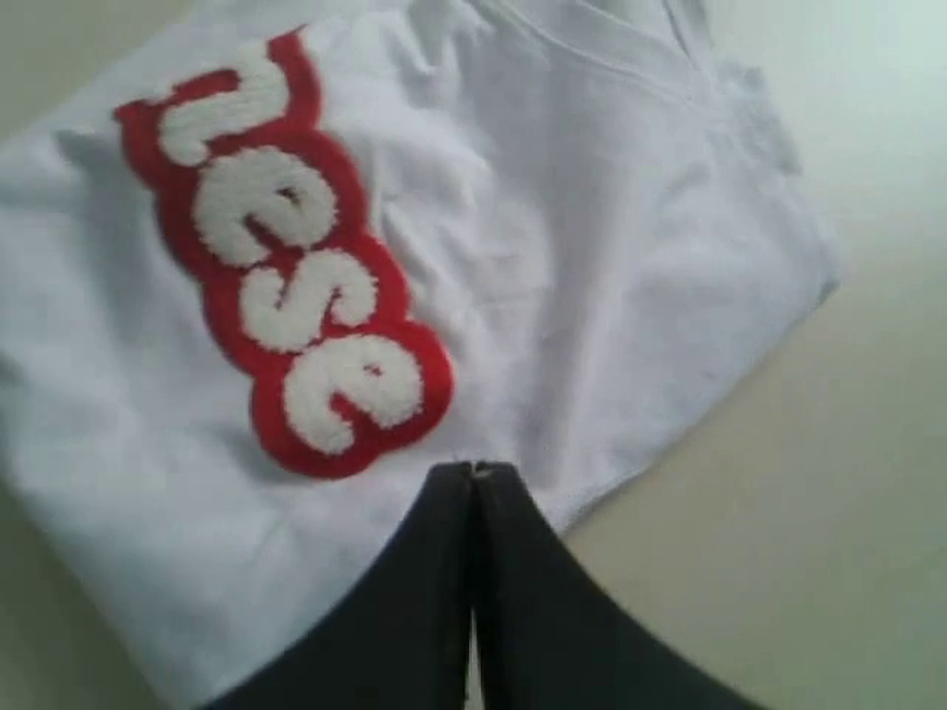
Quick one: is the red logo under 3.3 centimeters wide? no
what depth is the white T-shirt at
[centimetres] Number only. 25.6
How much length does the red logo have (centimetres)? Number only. 14.0
